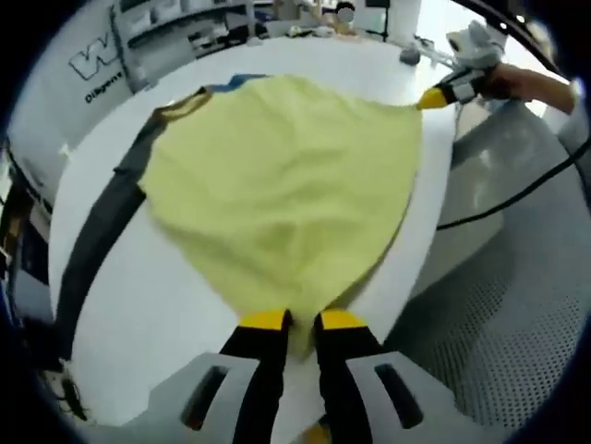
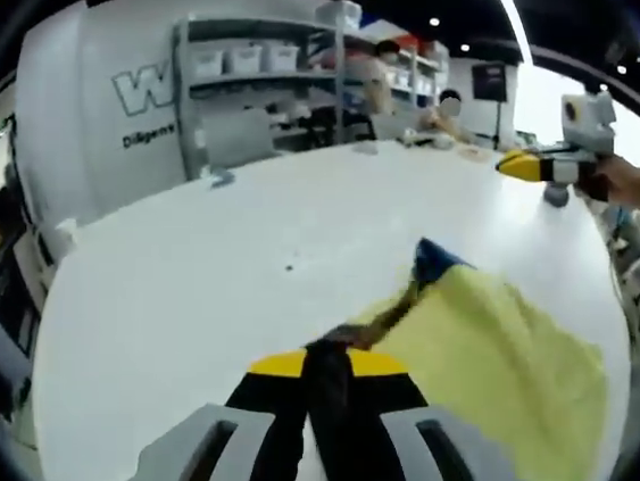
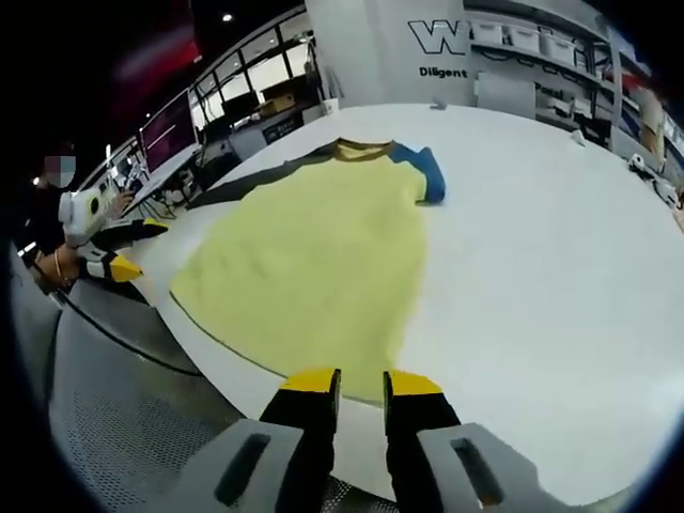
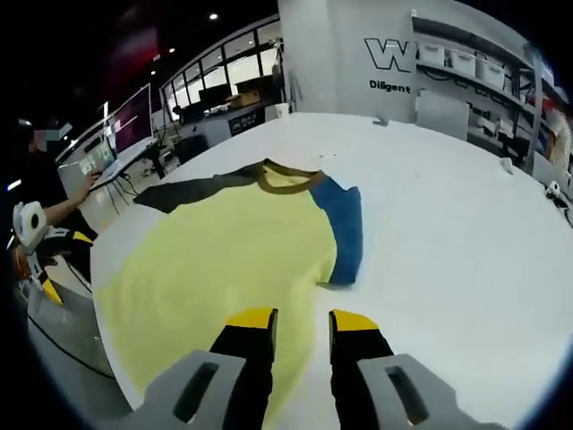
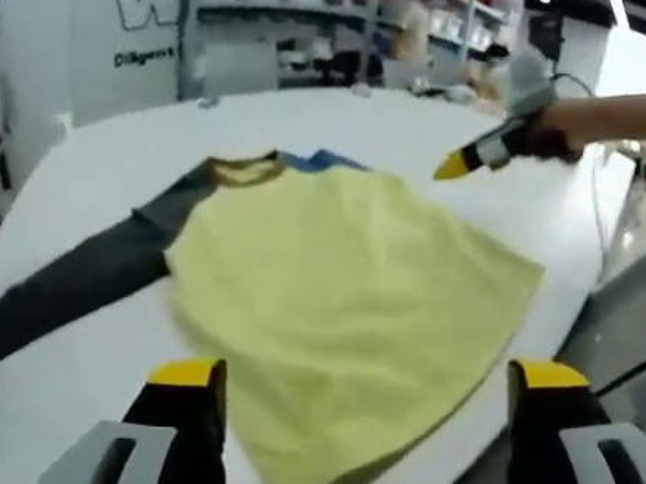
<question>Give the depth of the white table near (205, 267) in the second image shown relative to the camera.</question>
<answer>around 13.5 inches</answer>
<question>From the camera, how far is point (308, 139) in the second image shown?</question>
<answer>around 88.0 inches</answer>
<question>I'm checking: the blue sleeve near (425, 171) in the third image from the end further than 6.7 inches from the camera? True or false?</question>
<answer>true</answer>
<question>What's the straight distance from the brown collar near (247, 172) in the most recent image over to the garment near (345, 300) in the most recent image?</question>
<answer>around 11.0 inches</answer>
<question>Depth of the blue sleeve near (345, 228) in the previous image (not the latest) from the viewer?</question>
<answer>around 9.4 inches</answer>
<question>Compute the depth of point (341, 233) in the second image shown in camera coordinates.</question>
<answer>around 16.4 inches</answer>
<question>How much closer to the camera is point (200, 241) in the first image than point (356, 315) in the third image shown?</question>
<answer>1.7 inches</answer>
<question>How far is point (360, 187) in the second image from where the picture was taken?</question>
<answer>around 23.8 inches</answer>
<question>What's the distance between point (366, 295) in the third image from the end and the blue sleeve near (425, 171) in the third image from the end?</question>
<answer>around 8.8 inches</answer>
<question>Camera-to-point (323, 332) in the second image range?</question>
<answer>around 9.8 inches</answer>
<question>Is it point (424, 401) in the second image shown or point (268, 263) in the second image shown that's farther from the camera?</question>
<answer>point (268, 263) in the second image shown</answer>
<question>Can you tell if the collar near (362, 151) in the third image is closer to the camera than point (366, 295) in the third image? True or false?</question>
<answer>false</answer>
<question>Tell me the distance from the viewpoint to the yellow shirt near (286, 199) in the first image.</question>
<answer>around 6.1 inches</answer>
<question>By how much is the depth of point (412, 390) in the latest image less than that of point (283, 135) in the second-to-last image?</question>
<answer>17.0 inches</answer>
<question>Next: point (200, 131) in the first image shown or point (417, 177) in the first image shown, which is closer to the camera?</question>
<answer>point (417, 177) in the first image shown</answer>
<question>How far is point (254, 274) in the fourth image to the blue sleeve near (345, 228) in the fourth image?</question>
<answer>around 4.9 inches</answer>
